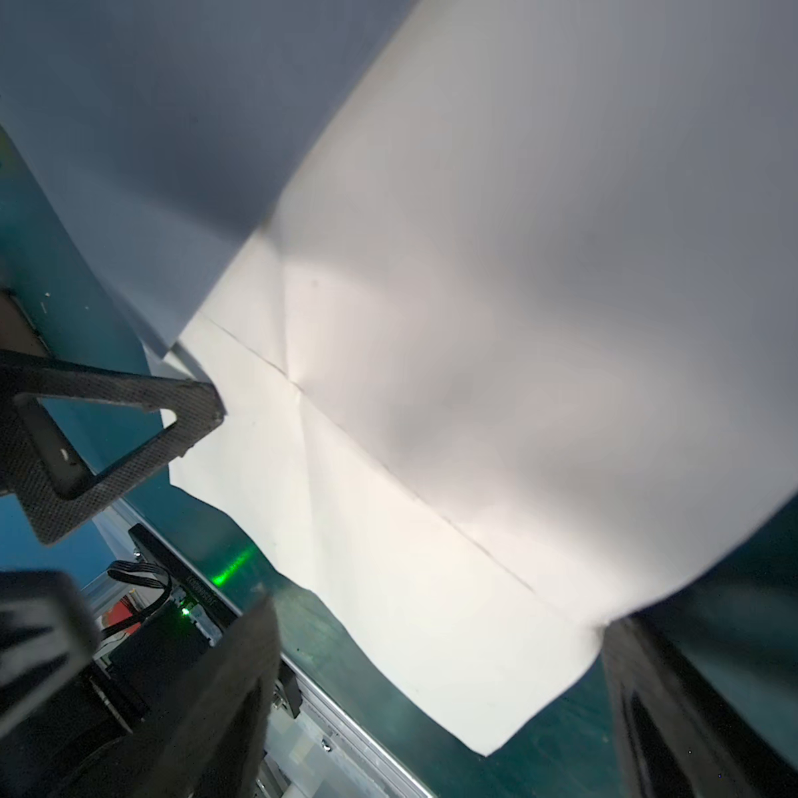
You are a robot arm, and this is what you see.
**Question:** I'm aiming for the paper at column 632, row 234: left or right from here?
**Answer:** right

